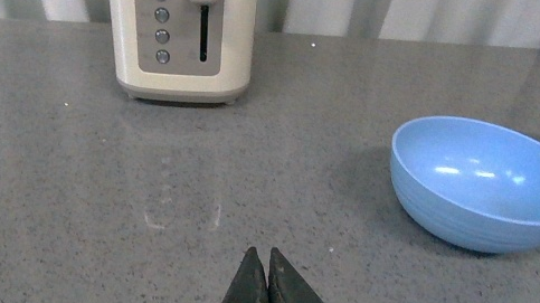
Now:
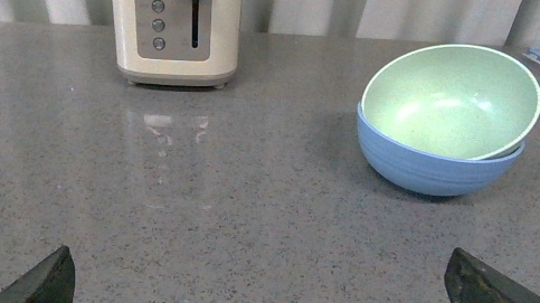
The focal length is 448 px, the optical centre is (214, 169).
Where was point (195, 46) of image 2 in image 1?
[203, 59]
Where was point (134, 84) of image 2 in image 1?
[135, 99]
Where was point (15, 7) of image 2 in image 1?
[7, 1]
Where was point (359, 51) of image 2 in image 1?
[383, 57]
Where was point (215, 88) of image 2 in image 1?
[225, 105]
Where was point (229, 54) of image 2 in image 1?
[242, 68]
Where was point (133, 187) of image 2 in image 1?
[131, 237]
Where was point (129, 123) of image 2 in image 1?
[128, 149]
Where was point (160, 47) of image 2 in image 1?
[164, 60]
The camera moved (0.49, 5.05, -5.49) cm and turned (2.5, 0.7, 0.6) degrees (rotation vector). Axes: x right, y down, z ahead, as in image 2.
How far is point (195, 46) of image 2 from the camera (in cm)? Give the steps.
Match in image 1: (203, 59)
Lens distortion: small
Without the rotation = (203, 59) rotated by (-2.5, -0.7, -0.6) degrees = (197, 80)
Shift in y = 80 − 46 = 34 px
Pixels from centre = 80 − 169 = -89 px
Depth = (focal length × move down − pixels from centre × move ahead) ÷ shift = (448 × 5.05 − (-89) × (-5.49)) ÷ 34 = (2262.4 − 488.61) ÷ 34 = 1773.79 ÷ 34 = 52.2 cm
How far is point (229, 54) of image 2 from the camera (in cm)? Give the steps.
Match in image 1: (242, 68)
Lens distortion: small
Without the rotation = (242, 68) rotated by (-2.5, -0.7, -0.6) degrees = (235, 88)
Shift in y = 88 − 54 = 34 px
Pixels from centre = 88 − 169 = -81 px
Depth = (focal length × move down − pixels from centre × move ahead) ÷ shift = (448 × 5.05 − (-81) × (-5.49)) ÷ 34 = (2262.4 − 444.69) ÷ 34 = 1817.71 ÷ 34 = 53.5 cm
